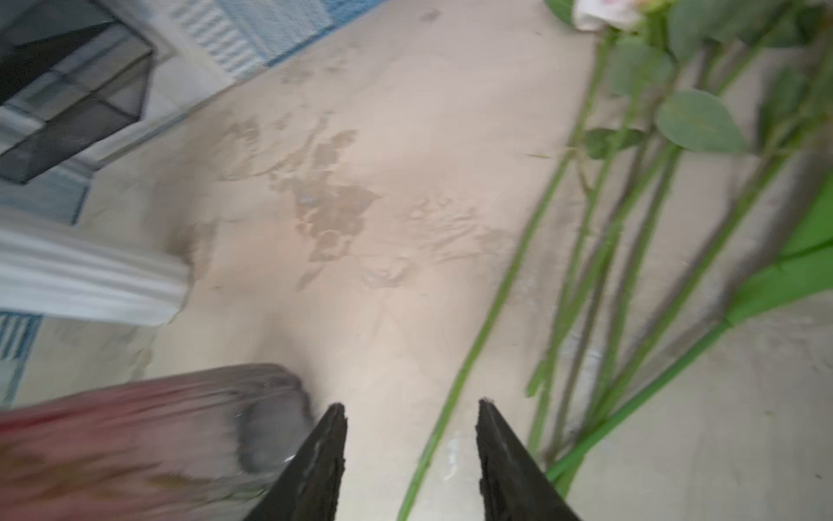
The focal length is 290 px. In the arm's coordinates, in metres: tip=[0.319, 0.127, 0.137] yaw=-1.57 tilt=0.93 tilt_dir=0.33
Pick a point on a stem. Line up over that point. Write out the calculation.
Stem: pixel (603, 49)
Going straight down, the gripper lands at: (481, 404)
Gap right in the picture ≈ 0.126 m
Gap up in the picture ≈ 0.246 m
Picture right, in the arm's axes = (cos(yaw), sin(yaw)) = (cos(-1.57), sin(-1.57)) = (0.001, -1.000)
Picture up, in the arm's axes = (-sin(yaw), cos(yaw)) = (1.000, 0.001)
Move = gap right × picture right + gap up × picture up = 0.126 × (0.001, -1.000) + 0.246 × (1.000, 0.001) = (0.246, -0.126) m
Target = tip + move = (0.319, 0.127) + (0.246, -0.126) = (0.565, 0.001) m
Distance to move = √(0.246² + (-0.126)²) = 0.276 m
Lined up before moving (within 0.02 m)? 0.276 ≥ 0.02, so no
